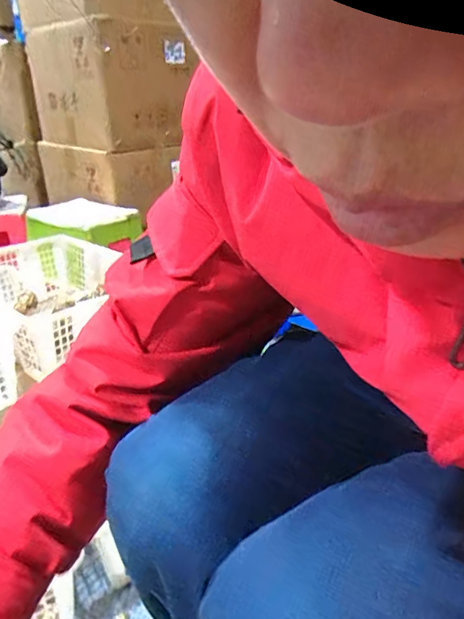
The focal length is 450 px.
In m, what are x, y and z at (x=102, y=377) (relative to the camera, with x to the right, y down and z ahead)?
(-0.102, 0.053, 0.355)

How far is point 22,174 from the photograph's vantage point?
1.65 meters

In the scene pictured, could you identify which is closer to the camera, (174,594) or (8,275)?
(174,594)

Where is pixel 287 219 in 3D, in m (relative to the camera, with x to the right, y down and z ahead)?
(0.029, -0.046, 0.233)

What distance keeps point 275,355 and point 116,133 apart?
1239mm

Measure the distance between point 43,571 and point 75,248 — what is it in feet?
3.38

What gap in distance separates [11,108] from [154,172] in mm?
611

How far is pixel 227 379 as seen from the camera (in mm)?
342

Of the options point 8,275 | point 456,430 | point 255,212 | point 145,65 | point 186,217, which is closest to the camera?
point 456,430

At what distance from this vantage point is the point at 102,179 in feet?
4.73

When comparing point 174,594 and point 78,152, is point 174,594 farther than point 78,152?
No

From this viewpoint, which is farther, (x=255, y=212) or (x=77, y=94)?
(x=77, y=94)

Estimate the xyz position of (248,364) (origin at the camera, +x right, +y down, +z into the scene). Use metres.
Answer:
(0.013, 0.043, 0.359)

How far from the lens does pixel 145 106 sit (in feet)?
4.74

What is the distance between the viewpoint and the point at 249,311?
1.228 ft

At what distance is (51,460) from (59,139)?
1450 mm

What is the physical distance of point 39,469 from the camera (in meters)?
0.33

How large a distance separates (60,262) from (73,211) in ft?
1.17

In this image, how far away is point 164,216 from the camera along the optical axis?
1.075ft

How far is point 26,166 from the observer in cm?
166.1

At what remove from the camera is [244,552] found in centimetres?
25.2

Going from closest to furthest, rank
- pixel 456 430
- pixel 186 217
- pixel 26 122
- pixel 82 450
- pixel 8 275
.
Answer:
pixel 456 430
pixel 186 217
pixel 82 450
pixel 8 275
pixel 26 122

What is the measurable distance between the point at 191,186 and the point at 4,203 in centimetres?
152.9
